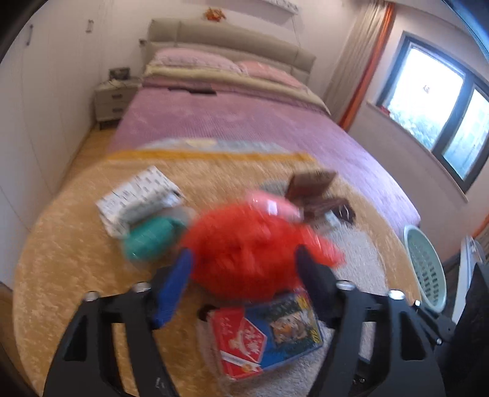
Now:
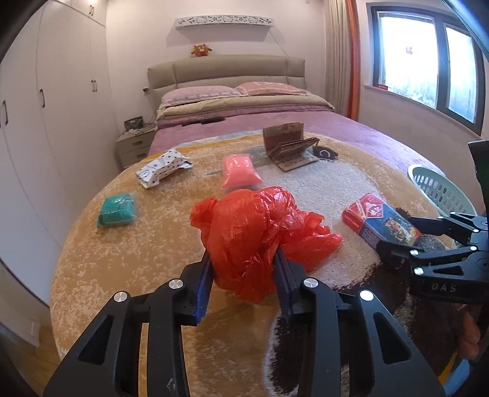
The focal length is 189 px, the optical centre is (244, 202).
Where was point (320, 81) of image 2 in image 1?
[323, 82]
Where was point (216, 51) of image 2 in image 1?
[230, 20]
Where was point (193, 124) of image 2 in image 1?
[181, 91]
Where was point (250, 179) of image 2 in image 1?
hidden
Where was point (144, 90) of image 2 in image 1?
[140, 41]
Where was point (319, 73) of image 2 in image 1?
[325, 74]
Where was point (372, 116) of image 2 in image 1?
[363, 131]
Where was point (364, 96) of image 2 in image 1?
[363, 110]
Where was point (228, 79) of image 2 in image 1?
[231, 52]
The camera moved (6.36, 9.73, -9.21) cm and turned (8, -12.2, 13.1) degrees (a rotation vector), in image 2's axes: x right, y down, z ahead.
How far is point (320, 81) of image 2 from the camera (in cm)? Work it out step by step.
In image 1: (323, 82)
Lens distortion: too large to triangulate
Depth ≈ 218.6 cm
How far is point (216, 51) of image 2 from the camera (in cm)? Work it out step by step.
In image 1: (230, 20)
Lens distortion: too large to triangulate
Depth ≈ 165.8 cm
